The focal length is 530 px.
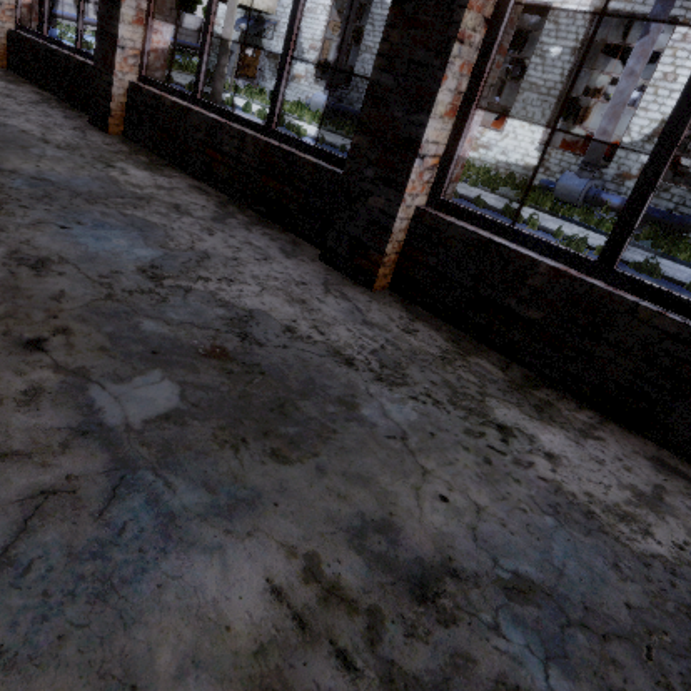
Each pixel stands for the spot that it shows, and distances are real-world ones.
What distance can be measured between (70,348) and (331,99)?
27406 mm

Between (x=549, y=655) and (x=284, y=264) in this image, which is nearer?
(x=549, y=655)

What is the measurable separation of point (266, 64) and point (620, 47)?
23309 millimetres

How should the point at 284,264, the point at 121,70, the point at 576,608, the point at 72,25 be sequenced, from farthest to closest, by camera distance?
the point at 72,25, the point at 121,70, the point at 284,264, the point at 576,608

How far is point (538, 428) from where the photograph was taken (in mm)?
3088

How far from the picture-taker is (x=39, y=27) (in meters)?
28.9

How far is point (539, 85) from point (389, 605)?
23881mm

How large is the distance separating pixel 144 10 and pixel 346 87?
77.4 feet

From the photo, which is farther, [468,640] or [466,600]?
[466,600]

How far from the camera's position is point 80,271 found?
121 inches

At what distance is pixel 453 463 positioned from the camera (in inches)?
102

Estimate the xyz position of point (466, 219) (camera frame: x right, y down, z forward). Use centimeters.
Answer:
(85, -92, 386)

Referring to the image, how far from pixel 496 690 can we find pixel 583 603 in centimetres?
57

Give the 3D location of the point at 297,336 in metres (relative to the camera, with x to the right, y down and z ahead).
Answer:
(-0.30, -0.07, 3.18)

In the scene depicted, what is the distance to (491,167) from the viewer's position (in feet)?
73.2

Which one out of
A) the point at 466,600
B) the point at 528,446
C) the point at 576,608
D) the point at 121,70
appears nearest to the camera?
the point at 466,600

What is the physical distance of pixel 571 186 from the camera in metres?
20.1

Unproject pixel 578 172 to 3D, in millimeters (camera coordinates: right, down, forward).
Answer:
(8545, -6525, 20194)

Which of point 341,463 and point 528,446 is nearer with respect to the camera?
point 341,463

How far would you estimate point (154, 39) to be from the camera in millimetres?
6072

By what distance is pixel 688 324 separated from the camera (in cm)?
309

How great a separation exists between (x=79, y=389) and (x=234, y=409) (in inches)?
26.3

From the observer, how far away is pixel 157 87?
594 cm
